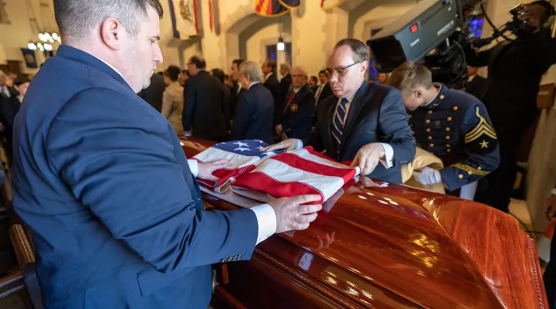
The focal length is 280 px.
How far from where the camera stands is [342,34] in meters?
7.37

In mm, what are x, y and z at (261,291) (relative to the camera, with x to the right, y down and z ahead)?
(-54, 442, 916)

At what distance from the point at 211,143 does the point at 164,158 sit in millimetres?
1358

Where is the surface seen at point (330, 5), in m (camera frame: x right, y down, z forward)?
(1.27, -3.65, 6.94)

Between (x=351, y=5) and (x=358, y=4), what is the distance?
227mm

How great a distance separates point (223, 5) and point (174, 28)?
9.06 feet

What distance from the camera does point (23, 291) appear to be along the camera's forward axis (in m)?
1.00

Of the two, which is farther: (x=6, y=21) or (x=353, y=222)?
(x=6, y=21)

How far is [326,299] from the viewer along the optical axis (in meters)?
0.70

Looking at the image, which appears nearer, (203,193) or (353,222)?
(353,222)

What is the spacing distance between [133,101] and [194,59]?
3.63 meters

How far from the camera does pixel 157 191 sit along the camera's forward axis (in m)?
0.59

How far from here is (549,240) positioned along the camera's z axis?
1.79 m

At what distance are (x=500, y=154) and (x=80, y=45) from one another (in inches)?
134

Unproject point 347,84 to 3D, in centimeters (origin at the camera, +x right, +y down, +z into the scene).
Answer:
(40, -40, 161)

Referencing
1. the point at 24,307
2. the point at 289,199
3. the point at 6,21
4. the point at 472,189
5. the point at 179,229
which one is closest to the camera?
the point at 179,229

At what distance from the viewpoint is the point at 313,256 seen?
0.79 m

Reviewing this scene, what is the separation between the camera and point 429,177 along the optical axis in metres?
1.77

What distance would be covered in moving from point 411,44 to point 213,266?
6.11 feet

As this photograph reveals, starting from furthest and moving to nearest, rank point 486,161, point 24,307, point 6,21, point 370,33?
point 6,21, point 370,33, point 486,161, point 24,307

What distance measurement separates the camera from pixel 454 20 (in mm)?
2074

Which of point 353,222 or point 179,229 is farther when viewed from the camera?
point 353,222

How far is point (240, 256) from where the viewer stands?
28.5 inches
